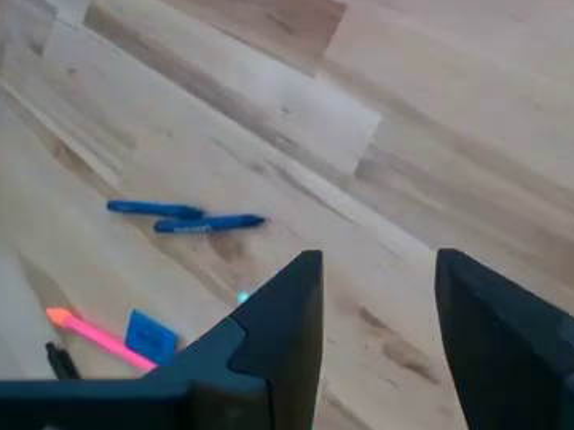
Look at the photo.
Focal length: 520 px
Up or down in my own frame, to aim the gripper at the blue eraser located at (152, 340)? down
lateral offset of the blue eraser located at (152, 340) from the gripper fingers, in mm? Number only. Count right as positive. -128
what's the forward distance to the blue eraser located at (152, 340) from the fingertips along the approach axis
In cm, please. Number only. 17.4
